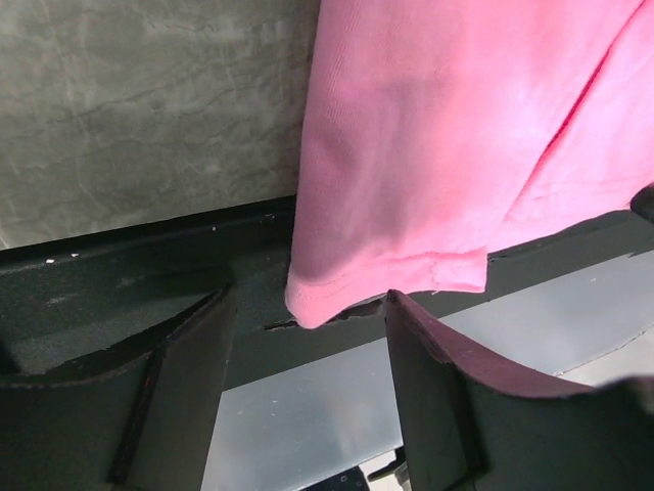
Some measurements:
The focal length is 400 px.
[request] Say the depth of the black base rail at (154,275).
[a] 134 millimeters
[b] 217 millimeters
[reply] [a]
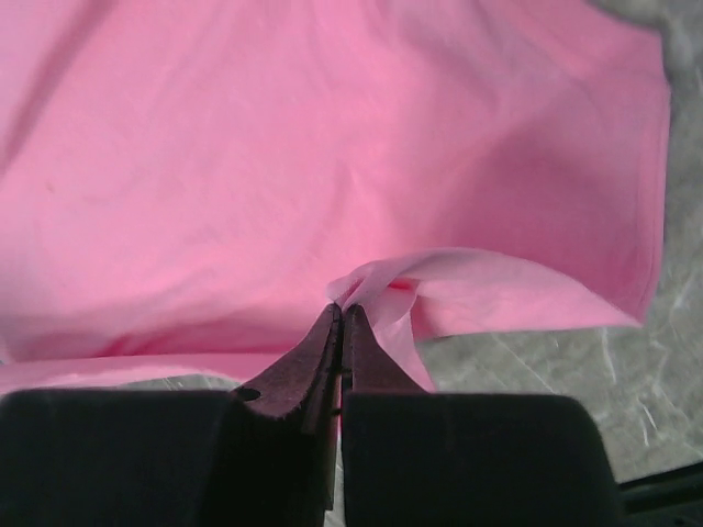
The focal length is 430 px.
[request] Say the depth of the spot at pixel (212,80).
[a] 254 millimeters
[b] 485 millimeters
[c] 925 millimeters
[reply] [a]
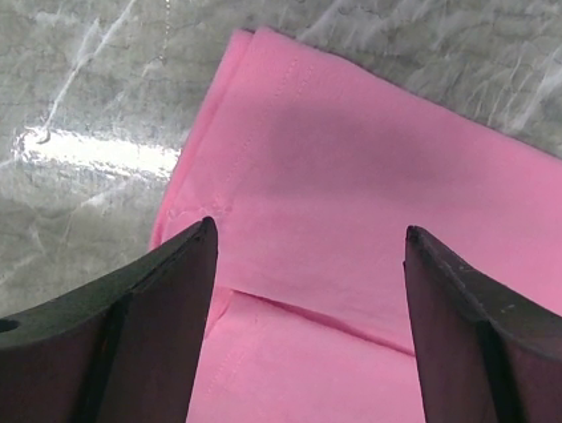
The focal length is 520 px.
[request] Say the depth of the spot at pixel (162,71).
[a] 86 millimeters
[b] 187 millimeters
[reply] [b]
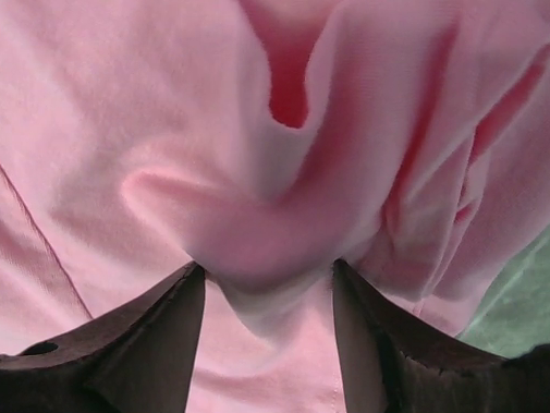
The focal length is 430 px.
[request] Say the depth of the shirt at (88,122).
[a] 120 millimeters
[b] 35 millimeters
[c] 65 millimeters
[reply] [a]
